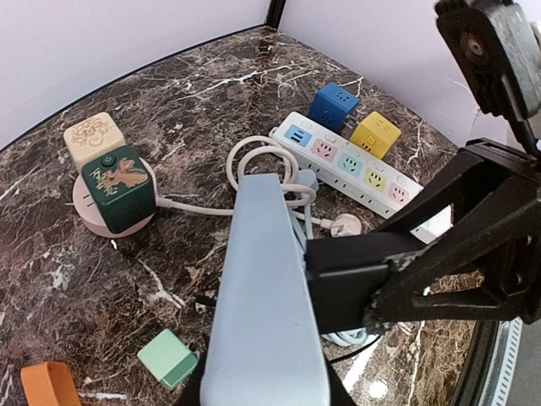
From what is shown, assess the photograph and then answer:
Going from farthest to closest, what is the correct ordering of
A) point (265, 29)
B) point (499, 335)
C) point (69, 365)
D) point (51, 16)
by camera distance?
1. point (265, 29)
2. point (499, 335)
3. point (51, 16)
4. point (69, 365)

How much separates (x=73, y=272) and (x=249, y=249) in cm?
25.8

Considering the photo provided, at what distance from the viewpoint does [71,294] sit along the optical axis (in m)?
0.248

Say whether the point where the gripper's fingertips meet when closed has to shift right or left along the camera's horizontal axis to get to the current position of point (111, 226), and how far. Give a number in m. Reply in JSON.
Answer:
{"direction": "left", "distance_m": 0.146}

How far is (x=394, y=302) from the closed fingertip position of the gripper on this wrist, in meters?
0.051

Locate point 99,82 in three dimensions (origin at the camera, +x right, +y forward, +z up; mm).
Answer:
(-296, 436, 220)

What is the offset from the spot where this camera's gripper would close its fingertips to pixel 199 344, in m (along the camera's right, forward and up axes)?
(-0.064, 0.165, -0.083)

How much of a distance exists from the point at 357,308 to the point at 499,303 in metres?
0.067

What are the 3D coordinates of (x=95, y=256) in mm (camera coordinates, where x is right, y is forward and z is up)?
(-183, 277, -57)

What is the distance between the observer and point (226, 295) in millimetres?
83

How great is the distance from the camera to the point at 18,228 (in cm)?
26.4

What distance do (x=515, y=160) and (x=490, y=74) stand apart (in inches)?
1.84

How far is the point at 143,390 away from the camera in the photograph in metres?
0.218

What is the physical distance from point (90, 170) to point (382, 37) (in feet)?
2.262

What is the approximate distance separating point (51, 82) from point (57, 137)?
10.3 centimetres

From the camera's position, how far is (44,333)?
8.56 inches

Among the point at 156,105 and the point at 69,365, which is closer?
the point at 69,365

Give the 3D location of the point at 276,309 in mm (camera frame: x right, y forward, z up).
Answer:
(4, 75, -29)

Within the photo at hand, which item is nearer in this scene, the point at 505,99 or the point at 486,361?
the point at 505,99

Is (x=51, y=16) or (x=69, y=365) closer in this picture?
(x=69, y=365)

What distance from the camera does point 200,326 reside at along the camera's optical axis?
26.7 centimetres

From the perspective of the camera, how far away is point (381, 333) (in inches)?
4.27

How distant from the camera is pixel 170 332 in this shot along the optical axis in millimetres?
234

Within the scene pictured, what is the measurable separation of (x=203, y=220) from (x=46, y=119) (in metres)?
0.334

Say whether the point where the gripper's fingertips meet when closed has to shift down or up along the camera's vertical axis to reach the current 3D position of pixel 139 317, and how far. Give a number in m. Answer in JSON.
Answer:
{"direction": "down", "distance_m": 0.058}

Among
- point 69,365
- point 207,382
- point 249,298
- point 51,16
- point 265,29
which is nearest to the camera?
point 207,382

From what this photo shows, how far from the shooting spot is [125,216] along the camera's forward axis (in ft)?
0.824
